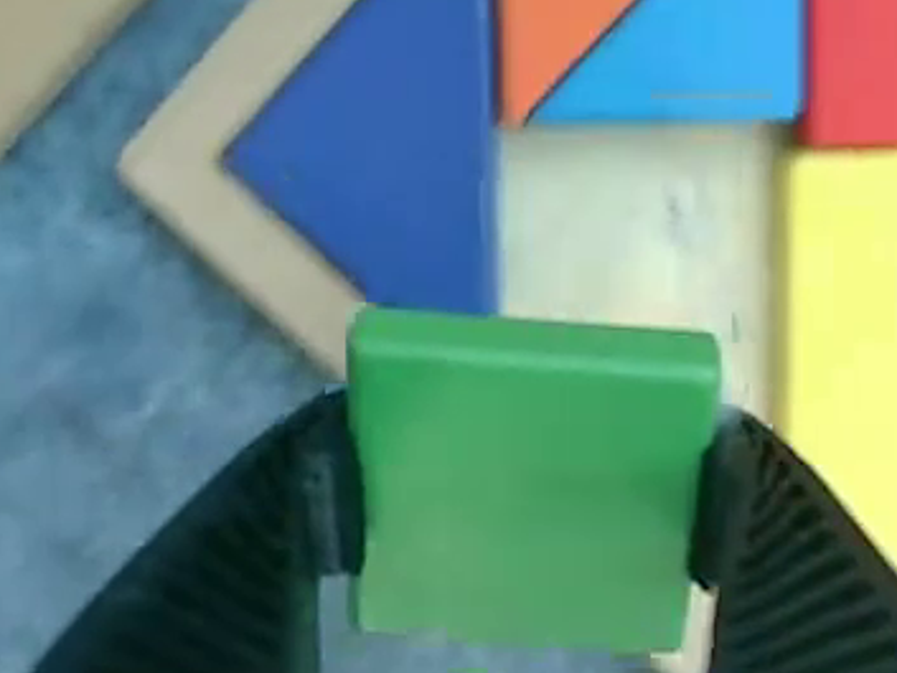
- the green square at [529, 488] width, estimated: 35 millimeters
- the dark blue triangle at [382, 135] camera depth: 144 millimeters
- camera range to the light blue triangle at [694, 31]: 140 millimeters
- sensor-to-square wooden tray at [298, 252] distance: 147 millimeters
